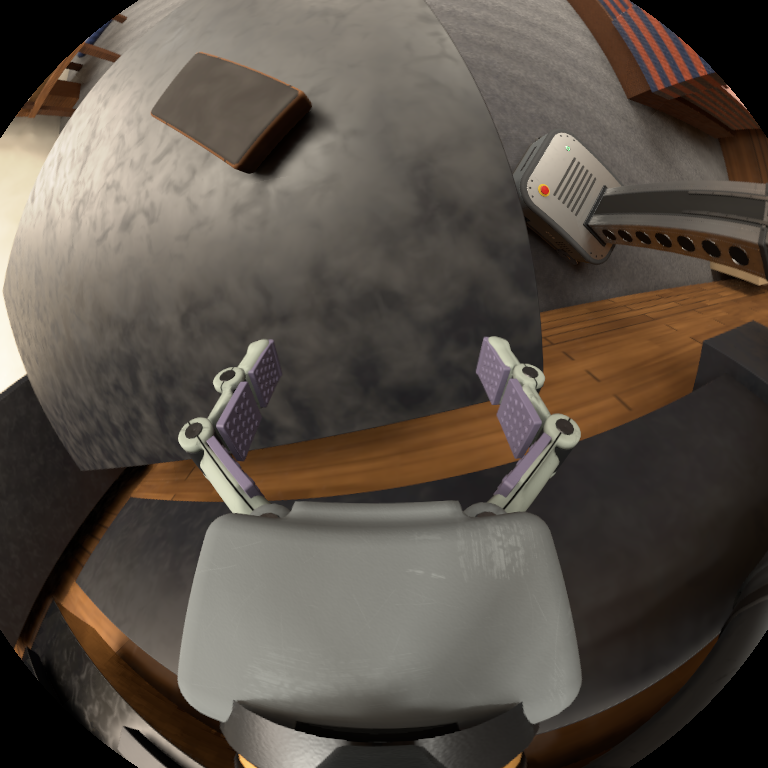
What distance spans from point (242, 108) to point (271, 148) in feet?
0.151

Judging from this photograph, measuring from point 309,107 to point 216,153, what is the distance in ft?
0.263

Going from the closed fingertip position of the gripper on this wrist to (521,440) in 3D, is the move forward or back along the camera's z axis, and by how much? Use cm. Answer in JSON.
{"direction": "back", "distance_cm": 4.5}

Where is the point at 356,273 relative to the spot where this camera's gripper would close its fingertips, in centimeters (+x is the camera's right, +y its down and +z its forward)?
(-1.9, -7.2, 6.5)

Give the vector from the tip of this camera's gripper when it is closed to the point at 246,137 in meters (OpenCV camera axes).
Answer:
(-0.098, -0.165, -0.014)

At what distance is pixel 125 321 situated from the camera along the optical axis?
0.743 ft

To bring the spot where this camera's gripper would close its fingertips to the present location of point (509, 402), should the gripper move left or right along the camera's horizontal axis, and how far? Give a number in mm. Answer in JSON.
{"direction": "right", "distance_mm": 54}

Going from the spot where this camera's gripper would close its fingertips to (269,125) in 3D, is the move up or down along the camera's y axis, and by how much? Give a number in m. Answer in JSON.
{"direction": "up", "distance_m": 0.171}

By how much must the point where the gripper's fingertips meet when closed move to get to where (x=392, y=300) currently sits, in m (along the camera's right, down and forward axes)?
(0.010, -0.051, 0.074)

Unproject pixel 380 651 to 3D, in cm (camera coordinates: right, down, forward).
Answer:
(-0.1, 4.2, 2.8)

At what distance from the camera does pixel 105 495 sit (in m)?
0.765

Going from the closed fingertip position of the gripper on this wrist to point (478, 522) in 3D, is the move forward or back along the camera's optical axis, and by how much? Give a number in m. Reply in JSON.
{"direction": "back", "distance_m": 0.091}

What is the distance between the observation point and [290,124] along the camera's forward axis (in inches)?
5.32

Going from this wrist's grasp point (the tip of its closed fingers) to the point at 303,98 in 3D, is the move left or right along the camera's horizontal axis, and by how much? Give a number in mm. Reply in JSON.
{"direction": "left", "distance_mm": 56}

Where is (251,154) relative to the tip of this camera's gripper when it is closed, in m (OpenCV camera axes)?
(-0.095, -0.155, -0.003)

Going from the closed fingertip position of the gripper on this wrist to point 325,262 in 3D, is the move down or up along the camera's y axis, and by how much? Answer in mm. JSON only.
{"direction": "up", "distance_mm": 81}

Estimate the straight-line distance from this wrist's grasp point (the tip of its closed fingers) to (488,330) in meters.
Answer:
0.126

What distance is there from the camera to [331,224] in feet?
0.609

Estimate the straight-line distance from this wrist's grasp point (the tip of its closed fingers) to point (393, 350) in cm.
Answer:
9.5

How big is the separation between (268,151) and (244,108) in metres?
0.046
